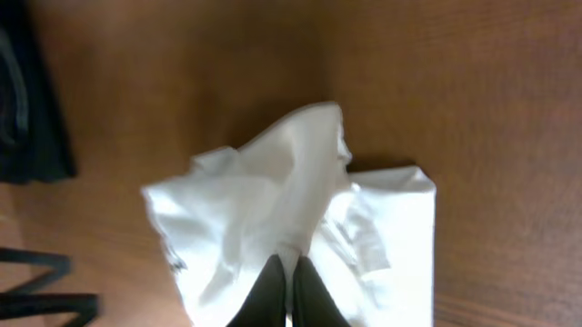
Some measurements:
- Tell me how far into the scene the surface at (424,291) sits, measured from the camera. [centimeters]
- approx. 18.3 centimeters
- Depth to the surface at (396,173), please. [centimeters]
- approx. 17.7 centimeters
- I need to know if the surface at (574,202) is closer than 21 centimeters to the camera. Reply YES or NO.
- YES
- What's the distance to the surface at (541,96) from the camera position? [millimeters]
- approx. 136 millimeters
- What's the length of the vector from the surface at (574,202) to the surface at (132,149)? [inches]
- approx. 14.9 inches
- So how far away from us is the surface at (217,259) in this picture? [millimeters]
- approx. 214 millimeters
